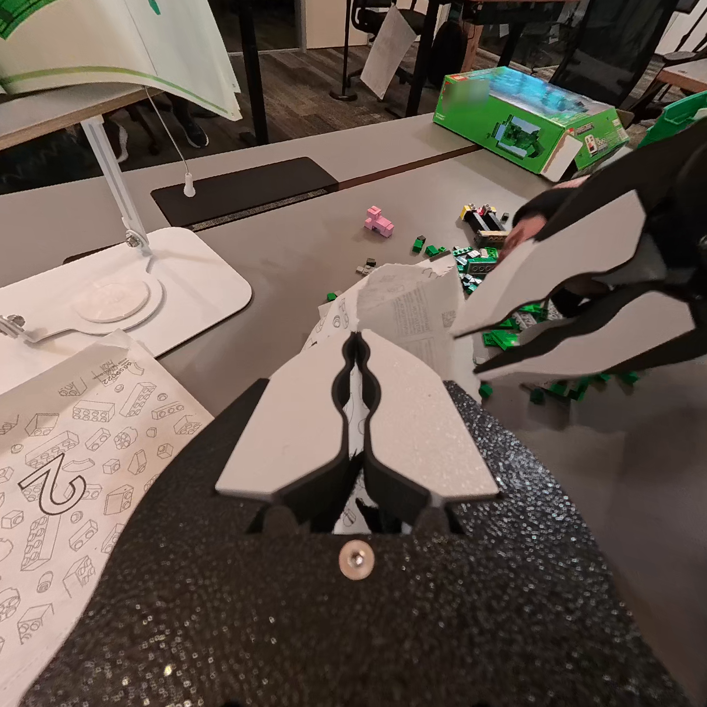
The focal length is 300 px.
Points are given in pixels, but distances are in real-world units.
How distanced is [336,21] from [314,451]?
15.652 ft

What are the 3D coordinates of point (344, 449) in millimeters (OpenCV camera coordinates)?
(-2, 24, 73)

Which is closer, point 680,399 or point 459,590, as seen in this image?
point 459,590

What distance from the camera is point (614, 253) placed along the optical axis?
12.9 centimetres

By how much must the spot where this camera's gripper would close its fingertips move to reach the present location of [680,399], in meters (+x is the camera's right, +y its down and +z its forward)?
(0.337, 0.056, 0.162)

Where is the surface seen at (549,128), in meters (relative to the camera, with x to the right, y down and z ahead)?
(0.335, -0.385, 0.507)

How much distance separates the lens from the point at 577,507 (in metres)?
0.238

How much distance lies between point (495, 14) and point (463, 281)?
8.696ft

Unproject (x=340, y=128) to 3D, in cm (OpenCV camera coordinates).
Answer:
(-9.9, -170.0, 224.3)

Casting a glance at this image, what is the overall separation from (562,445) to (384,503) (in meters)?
0.267

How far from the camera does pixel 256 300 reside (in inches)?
12.70

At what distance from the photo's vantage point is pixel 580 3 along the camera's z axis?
3.687m

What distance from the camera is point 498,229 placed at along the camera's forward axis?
417mm

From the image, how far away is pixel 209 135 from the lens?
198.6 cm

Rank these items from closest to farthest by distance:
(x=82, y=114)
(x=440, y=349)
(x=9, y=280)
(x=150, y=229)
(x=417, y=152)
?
(x=440, y=349)
(x=82, y=114)
(x=9, y=280)
(x=150, y=229)
(x=417, y=152)

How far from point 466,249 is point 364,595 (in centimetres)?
42.6

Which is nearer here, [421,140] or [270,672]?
[270,672]

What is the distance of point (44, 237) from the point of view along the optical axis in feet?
1.121

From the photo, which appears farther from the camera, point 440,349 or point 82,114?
point 82,114

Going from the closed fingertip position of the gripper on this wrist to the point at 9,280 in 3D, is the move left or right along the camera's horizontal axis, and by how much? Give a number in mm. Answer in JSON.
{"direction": "left", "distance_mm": 353}

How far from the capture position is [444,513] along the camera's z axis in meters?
0.060

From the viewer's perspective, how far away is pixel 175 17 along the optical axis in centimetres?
20.3

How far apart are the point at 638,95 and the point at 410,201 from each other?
432.5 cm

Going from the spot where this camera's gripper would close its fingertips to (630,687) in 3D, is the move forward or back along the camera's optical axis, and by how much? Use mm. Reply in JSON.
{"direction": "back", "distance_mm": 106}

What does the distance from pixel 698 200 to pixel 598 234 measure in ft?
0.114

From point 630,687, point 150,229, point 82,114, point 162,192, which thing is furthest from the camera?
point 162,192

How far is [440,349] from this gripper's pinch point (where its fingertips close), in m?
0.046
